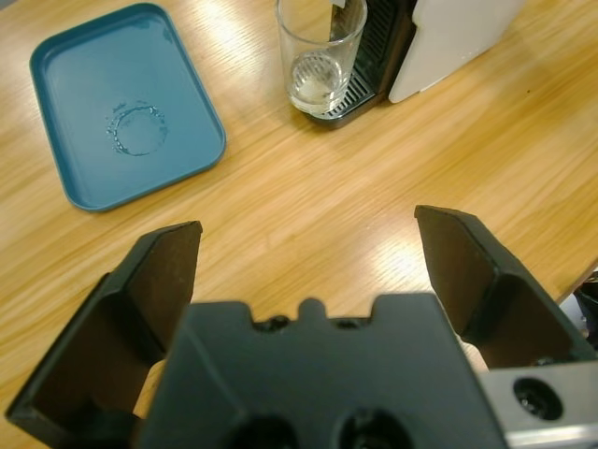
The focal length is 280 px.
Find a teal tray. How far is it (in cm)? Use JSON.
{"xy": [126, 103], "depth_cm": 30.7}
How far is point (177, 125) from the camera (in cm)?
30.4
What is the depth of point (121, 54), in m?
0.320
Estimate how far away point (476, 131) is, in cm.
32.1
